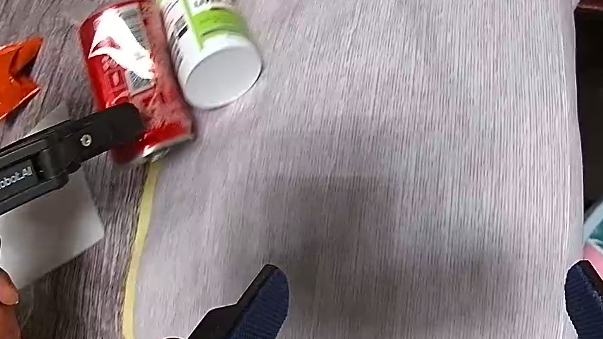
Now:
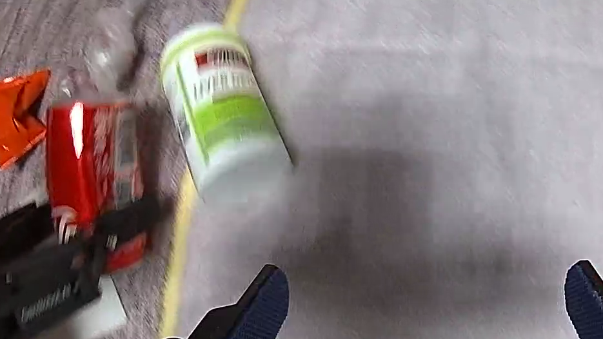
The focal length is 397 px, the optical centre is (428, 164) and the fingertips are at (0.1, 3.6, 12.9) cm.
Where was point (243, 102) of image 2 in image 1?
[228, 15]
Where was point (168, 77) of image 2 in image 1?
out of view
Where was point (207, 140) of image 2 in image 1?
[203, 37]
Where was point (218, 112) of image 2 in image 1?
[213, 18]
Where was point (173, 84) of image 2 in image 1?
[174, 2]
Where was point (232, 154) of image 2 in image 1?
[216, 47]
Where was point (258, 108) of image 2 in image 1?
[235, 20]
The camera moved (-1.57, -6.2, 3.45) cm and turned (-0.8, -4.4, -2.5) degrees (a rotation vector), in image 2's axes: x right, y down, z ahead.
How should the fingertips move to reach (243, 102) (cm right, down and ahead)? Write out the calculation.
Match in image 1: (228, 15)
Lens distortion: too large to triangulate
Depth by eye ≈ 16.4 cm
Right of the camera ≈ -8.4 cm
Down from the camera ≈ -2.8 cm
Offset = (right, down, depth) − fingertips = (-8.4, -2.8, 16.4) − (0.1, 3.6, 12.9) = (-8.5, -6.4, 3.5) cm
If I closed now, would that point be between the fingertips? no
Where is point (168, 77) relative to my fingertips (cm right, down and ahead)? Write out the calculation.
Match in image 1: out of view, so can't triangulate
Depth by eye ≈ 16.6 cm
Right of the camera ≈ -13.2 cm
Down from the camera ≈ -4.4 cm
Offset = (right, down, depth) − fingertips = (-13.2, -4.4, 16.6) − (0.1, 3.6, 12.9) = (-13.3, -8.0, 3.7) cm
If I closed now, would that point be between the fingertips? no
